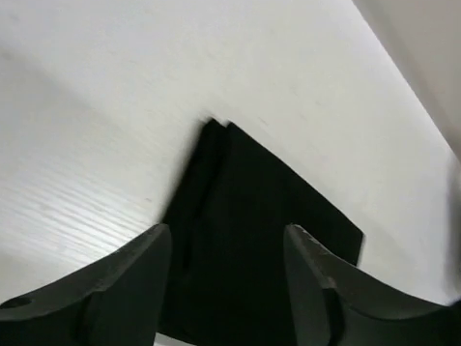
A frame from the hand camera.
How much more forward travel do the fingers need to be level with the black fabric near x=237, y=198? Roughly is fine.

The black fabric near x=237, y=198: 4 inches.

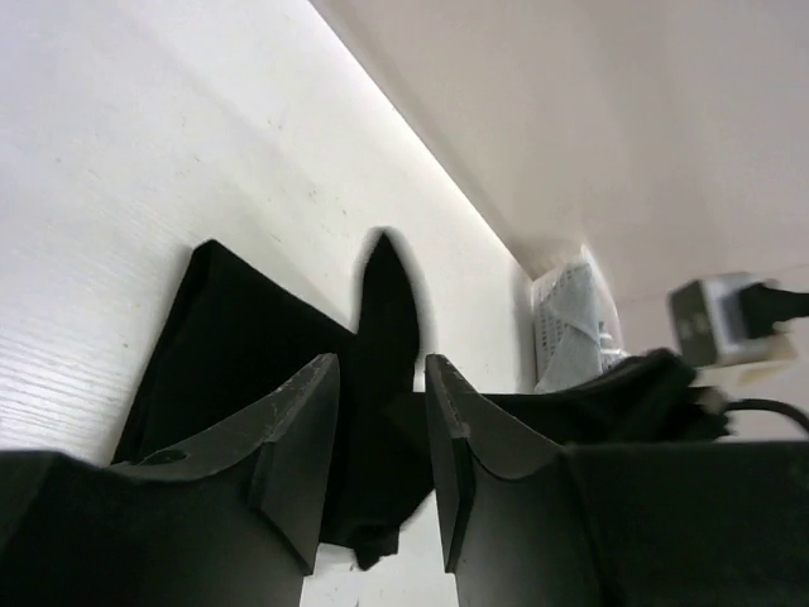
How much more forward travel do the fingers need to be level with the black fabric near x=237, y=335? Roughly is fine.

The black fabric near x=237, y=335: 4 inches.

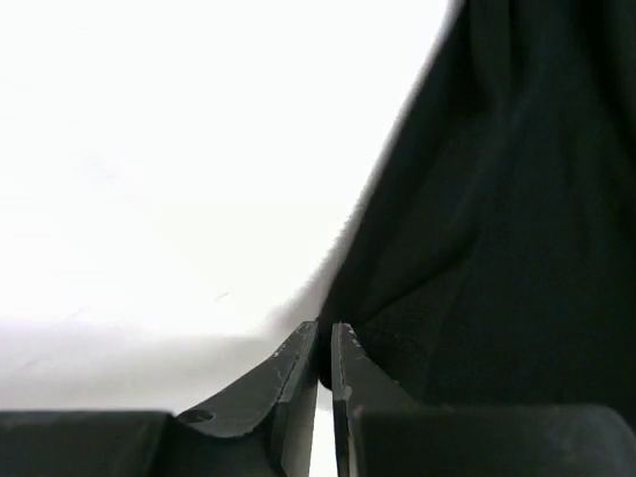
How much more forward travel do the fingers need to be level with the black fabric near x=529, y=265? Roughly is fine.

The black fabric near x=529, y=265: 3 inches.

